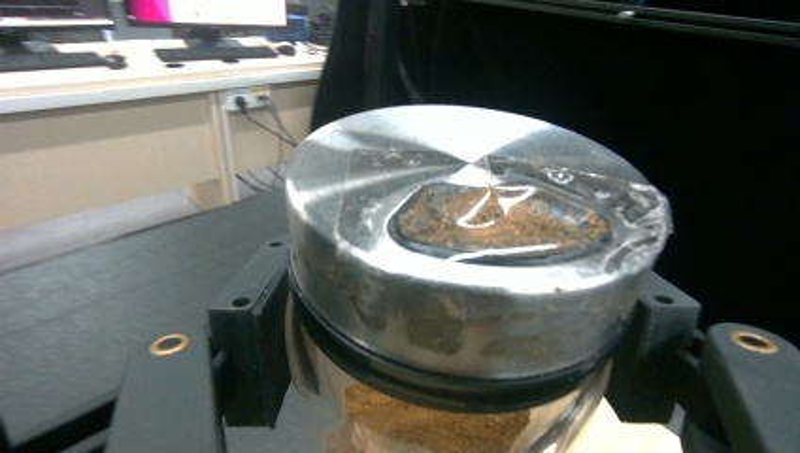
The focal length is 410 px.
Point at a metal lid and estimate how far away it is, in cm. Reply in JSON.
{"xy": [476, 287], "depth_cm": 5.7}
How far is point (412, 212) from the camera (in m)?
0.07
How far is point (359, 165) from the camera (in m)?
0.08
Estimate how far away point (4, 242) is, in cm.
130.2
